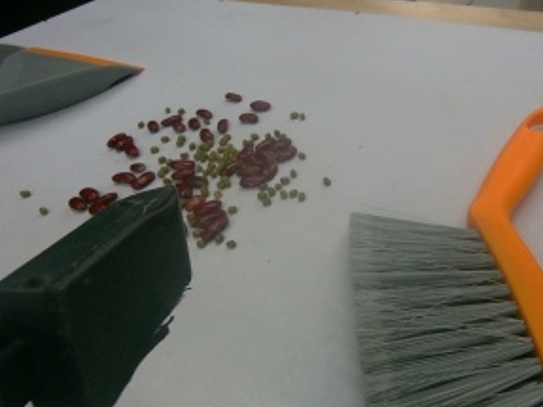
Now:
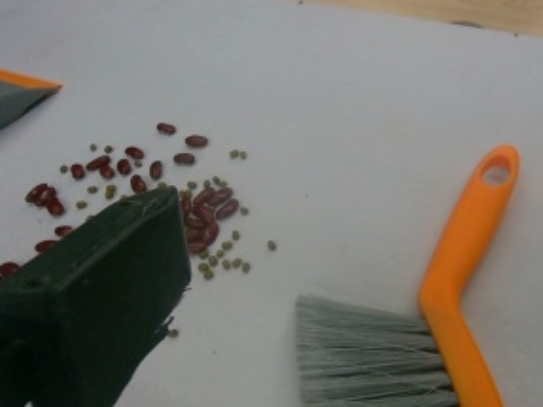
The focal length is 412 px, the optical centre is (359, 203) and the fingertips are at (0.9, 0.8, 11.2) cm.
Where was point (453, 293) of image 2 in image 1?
[503, 212]
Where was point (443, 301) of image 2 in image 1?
[494, 217]
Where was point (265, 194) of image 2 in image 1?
[322, 144]
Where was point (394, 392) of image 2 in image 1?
[445, 286]
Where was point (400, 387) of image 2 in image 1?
[451, 281]
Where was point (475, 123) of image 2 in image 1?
[520, 95]
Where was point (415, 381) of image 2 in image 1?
[466, 276]
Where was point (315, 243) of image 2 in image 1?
[368, 180]
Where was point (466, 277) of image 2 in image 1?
[516, 201]
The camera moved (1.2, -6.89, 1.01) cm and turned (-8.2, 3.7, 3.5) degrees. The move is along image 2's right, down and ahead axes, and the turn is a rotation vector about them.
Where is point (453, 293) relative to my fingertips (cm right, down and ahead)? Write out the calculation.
Same point in image 1: (503, 212)
Lens distortion: small
Corrected for the turn = (503, 212) rotated by (8.2, -3.7, -3.5) degrees = (473, 145)
Parallax in y = 145 - 293 = -148 px
Pixels from centre = 145 - 203 = -58 px
Depth = (focal length * move down - pixels from centre * move ahead) / parallax = (412 * (-6.89) - (-58) * 1.01) / (-148) = (-2838.68 - (-58.58)) / (-148) = -2780.1 / (-148) = 18.8 cm
Right of the camera = (x - centre x) * depth / focal length = (453 - 359) * 18.8 / 412 = 4.3 cm
Down from the camera = (y - centre y) * depth / focal length = (293 - 203) * 18.8 / 412 = 4.1 cm
From the fingertips = (right, down, depth) - fingertips = (4.3, 4.1, 18.8) - (0.9, 0.8, 11.2) = (3.4, 3.3, 7.6) cm
If I closed now, would that point be between the fingertips? no
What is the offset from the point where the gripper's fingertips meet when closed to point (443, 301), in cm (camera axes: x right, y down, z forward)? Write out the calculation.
Same point in image 1: (494, 217)
Lens distortion: small
Corrected for the turn = (494, 217) rotated by (8.2, -3.7, -3.5) degrees = (465, 151)
Parallax in y = 151 - 301 = -150 px
Pixels from centre = 151 - 203 = -52 px
Depth = (focal length * move down - pixels from centre * move ahead) / parallax = (412 * (-6.89) - (-52) * 1.01) / (-150) = (-2838.68 - (-52.52)) / (-150) = -2786.16 / (-150) = 18.6 cm
Right of the camera = (x - centre x) * depth / focal length = (443 - 359) * 18.6 / 412 = 3.8 cm
Down from the camera = (y - centre y) * depth / focal length = (301 - 203) * 18.6 / 412 = 4.4 cm
From the fingertips = (right, down, depth) - fingertips = (3.8, 4.4, 18.6) - (0.9, 0.8, 11.2) = (2.9, 3.6, 7.4) cm
If I closed now, would that point be between the fingertips? no
